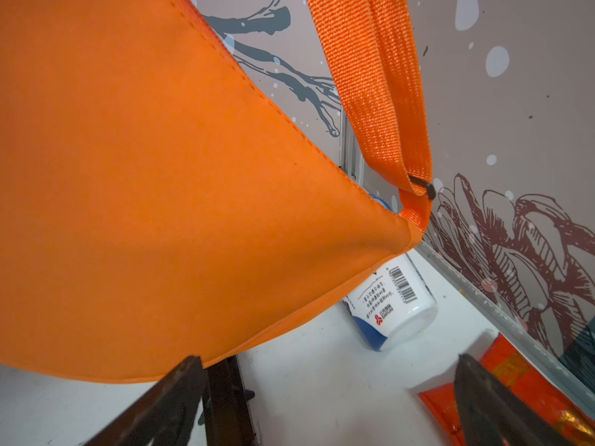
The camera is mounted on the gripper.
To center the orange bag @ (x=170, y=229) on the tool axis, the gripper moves 7 cm left and 4 cm up.
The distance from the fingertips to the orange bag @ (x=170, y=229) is 8 cm.
